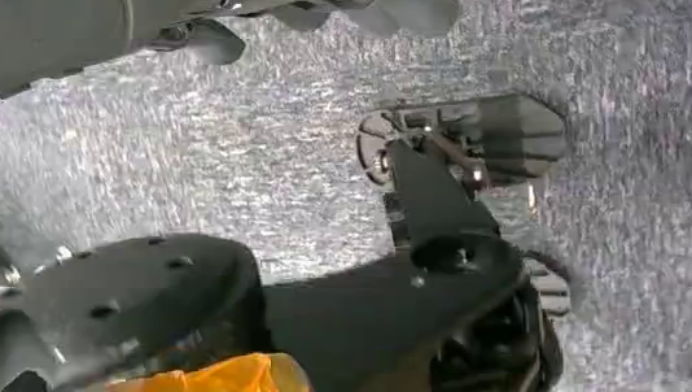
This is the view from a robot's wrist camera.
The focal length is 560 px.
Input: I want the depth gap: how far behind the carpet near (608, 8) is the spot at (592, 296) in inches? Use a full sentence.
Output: The depth of the spot at (592, 296) exceeds that of the carpet near (608, 8) by 4.8 in.
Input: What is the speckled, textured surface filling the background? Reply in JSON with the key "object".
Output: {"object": "carpet"}
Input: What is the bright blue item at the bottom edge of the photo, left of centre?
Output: It's orange, not blue.
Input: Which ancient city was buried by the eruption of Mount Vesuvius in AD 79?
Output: The Roman city of Pompeii was buried by the eruption.
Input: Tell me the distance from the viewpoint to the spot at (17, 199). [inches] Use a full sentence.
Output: The distance between the camera and the spot at (17, 199) comes out to 42.9 in.
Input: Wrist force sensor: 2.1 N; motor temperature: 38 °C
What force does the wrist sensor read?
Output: 2.1 N
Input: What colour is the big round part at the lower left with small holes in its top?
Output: Black
